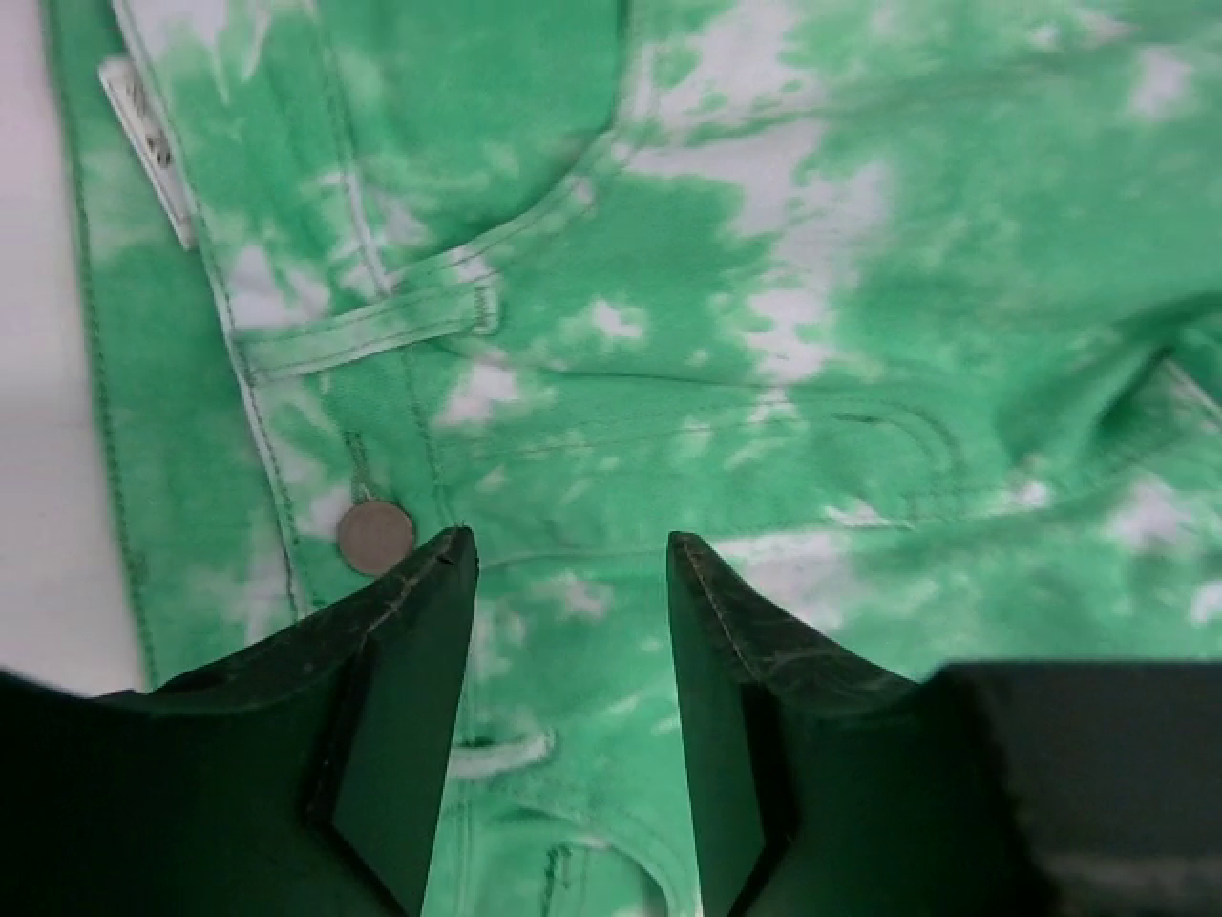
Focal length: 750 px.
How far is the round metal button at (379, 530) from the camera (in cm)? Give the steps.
Actual size ≈ 1.9 cm
Edge pixels: (347, 563), (402, 508)
Size in the image = √((402 - 347)² + (563 - 508)²) = 78 px
Depth = focal length × actual size / size in the image = 750 × 1.9 / 78 = 18.3 cm
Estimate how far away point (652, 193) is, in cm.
17.9
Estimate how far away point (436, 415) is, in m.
0.182
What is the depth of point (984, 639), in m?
0.226
